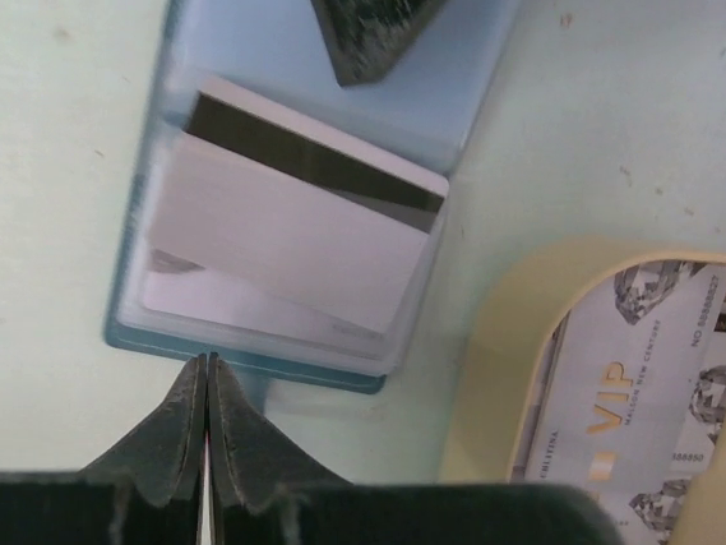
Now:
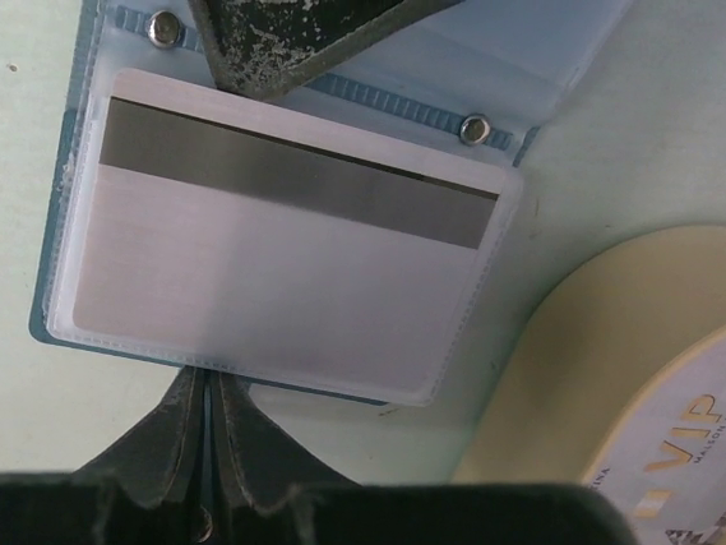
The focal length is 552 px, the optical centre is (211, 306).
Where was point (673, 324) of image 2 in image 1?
[556, 290]
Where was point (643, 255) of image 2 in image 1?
[540, 257]
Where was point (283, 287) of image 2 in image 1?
[284, 285]
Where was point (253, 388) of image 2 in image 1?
[269, 386]
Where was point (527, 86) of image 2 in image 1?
[430, 145]
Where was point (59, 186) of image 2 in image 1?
[125, 230]
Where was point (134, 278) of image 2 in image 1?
[181, 282]
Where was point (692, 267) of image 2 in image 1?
[568, 257]
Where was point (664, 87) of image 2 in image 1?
[528, 146]
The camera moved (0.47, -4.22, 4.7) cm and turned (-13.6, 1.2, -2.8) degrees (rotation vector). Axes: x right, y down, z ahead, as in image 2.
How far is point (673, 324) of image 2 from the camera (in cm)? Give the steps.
Same point in image 1: (556, 290)
Lens distortion: small
Without the rotation = (556, 290) rotated by (13.6, -1.2, 2.8) degrees = (554, 174)
Shift in y = 174 - 324 = -150 px
Pixels from centre = 174 - 306 = -132 px
Depth = (focal length * move down - pixels from centre * move ahead) / shift = (552 * (-4.22) - (-132) * 4.7) / (-150) = (-2329.44 - (-620.4)) / (-150) = -1709.04 / (-150) = 11.4 cm
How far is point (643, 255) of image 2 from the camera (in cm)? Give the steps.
Same point in image 1: (540, 257)
Lens distortion: small
Without the rotation = (540, 257) rotated by (13.6, -1.2, 2.8) degrees = (545, 138)
Shift in y = 138 - 255 = -117 px
Pixels from centre = 138 - 306 = -168 px
Depth = (focal length * move down - pixels from centre * move ahead) / shift = (552 * (-4.22) - (-168) * 4.7) / (-117) = (-2329.44 - (-789.6)) / (-117) = -1539.84 / (-117) = 13.2 cm
